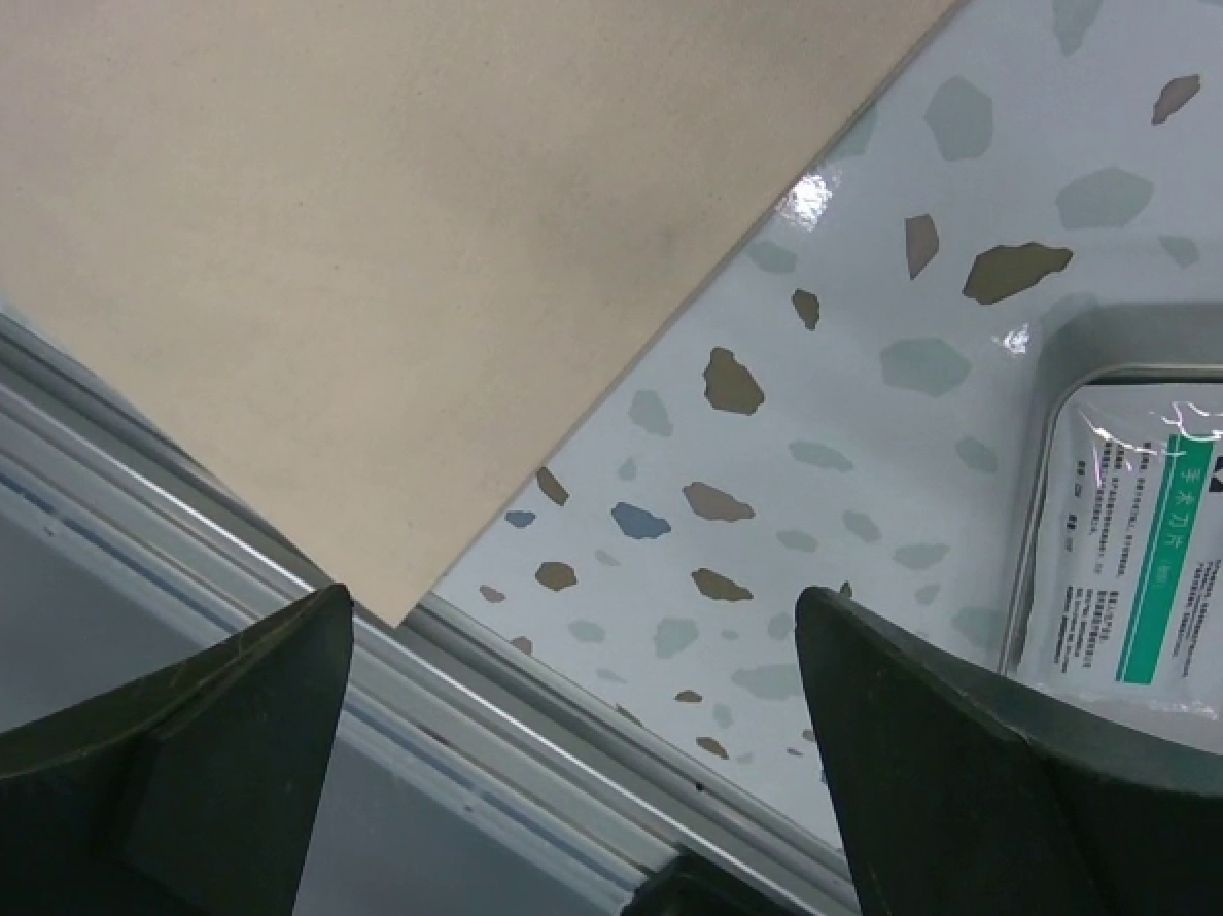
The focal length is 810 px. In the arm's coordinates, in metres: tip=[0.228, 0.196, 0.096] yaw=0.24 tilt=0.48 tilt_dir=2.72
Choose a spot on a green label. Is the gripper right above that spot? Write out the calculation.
Green label: pixel (1189, 458)
Going straight down, the gripper lands at: (702, 402)
Gap right in the picture: about 0.109 m
Gap up in the picture: about 0.011 m (measured in the arm's xy plane; from this camera angle, the point appears below the landing spot)
Picture right, in the arm's axes = (cos(yaw), sin(yaw)) = (cos(0.24), sin(0.24)) = (0.971, 0.238)
Picture up, in the arm's axes = (-sin(yaw), cos(yaw)) = (-0.238, 0.971)
Move = gap right * picture right + gap up * picture up = 0.109 * (0.971, 0.238) + 0.011 * (-0.238, 0.971) = (0.103, 0.037) m
Target = tip + move = (0.228, 0.196) + (0.103, 0.037) = (0.331, 0.233) m
Distance to move = sqrt(0.103^2 + 0.037^2) = 0.109 m
Lined up (within 0.02 m)? 0.109 >= 0.02, so no
